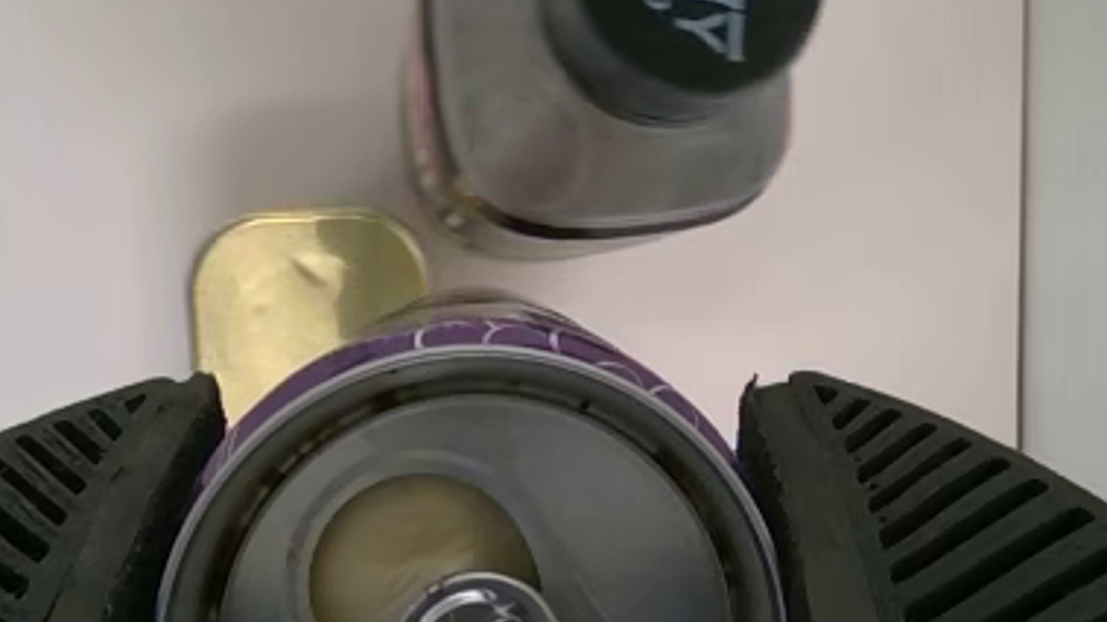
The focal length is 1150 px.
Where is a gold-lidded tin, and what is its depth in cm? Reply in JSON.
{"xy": [290, 284], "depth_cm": 25.6}
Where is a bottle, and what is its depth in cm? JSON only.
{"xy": [614, 13], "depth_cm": 15.4}
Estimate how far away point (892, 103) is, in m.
0.341
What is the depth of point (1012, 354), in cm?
34.9
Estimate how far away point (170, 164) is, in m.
0.298
